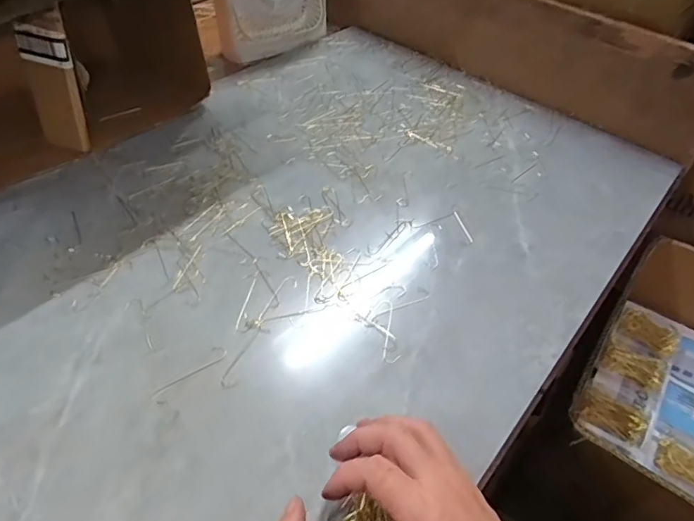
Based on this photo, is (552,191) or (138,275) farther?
(552,191)

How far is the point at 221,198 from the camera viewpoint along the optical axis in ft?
1.800

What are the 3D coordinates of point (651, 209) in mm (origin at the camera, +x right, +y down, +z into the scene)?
(365, -61, 544)

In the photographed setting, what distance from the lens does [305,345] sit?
0.424 metres

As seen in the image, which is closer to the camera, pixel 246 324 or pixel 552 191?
pixel 246 324

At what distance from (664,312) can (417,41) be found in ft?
1.961

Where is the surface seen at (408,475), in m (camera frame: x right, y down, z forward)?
(0.038, 0.130, 0.303)

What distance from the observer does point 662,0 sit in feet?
1.747

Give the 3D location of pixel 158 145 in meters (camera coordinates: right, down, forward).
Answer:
(-0.237, -0.147, 0.610)

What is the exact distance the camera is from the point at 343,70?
76.2 centimetres

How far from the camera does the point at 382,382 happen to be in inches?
15.80

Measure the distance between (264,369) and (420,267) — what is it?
179 mm

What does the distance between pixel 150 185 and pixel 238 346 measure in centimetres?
25.1

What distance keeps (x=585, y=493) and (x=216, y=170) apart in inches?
21.39

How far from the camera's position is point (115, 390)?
0.399m

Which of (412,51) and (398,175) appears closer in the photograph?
(398,175)

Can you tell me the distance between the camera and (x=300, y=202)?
0.544m

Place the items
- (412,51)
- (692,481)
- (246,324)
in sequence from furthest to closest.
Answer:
1. (412,51)
2. (692,481)
3. (246,324)

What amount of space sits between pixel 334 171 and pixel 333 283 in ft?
0.583

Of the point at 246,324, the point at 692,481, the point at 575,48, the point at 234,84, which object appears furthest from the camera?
the point at 234,84

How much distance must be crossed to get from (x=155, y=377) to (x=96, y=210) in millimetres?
227

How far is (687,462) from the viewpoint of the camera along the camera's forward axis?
0.541 metres

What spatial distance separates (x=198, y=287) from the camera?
1.529 feet
